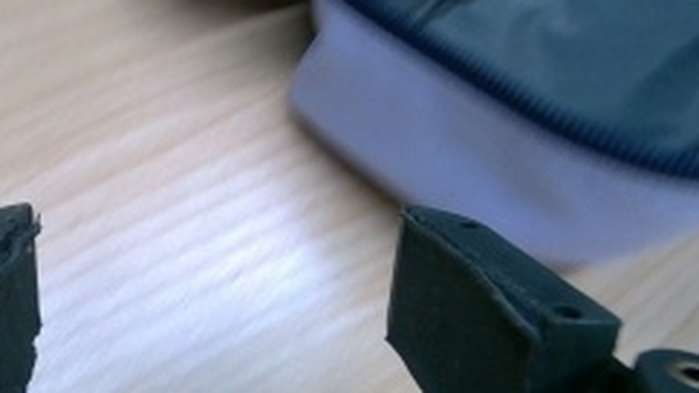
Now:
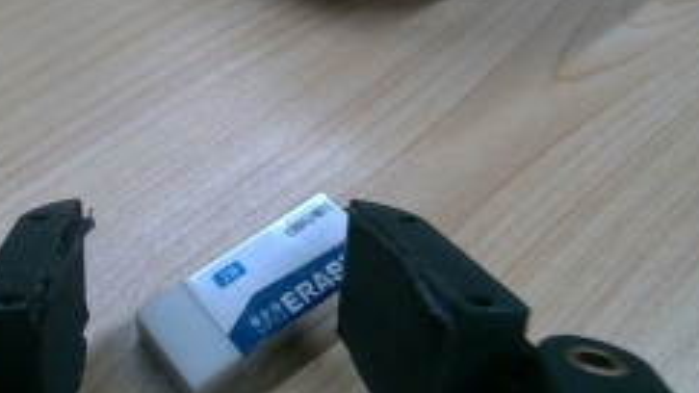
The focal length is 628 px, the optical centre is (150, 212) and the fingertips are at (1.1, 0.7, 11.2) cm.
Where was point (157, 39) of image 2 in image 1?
[275, 270]
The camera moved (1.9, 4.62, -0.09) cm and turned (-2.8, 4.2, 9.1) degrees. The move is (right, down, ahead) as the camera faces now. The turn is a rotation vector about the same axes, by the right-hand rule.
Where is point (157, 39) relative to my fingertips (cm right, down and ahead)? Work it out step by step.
In image 1: (275, 270)
Lens distortion: small
Corrected for the turn = (275, 270) rotated by (2.8, -4.2, -9.1) degrees = (233, 222)
Parallax in y = 222 - 39 = 183 px
Pixels from centre = 222 - 212 = 10 px
Depth = (focal length * move down - pixels from centre * move ahead) / parallax = (628 * 4.62 - 10 * (-0.09)) / 183 = (2901.36 - (-0.9)) / 183 = 2902.26 / 183 = 15.9 cm
Right of the camera = (x - centre x) * depth / focal length = (157 - 150) * 15.9 / 628 = 0.2 cm
Down from the camera = (y - centre y) * depth / focal length = (39 - 212) * 15.9 / 628 = -4.4 cm
From the fingertips = (right, down, depth) - fingertips = (0.2, -4.4, 15.9) - (1.1, 0.7, 11.2) = (-0.9, -5.1, 4.7) cm
If I closed now, would that point be between the fingertips? no
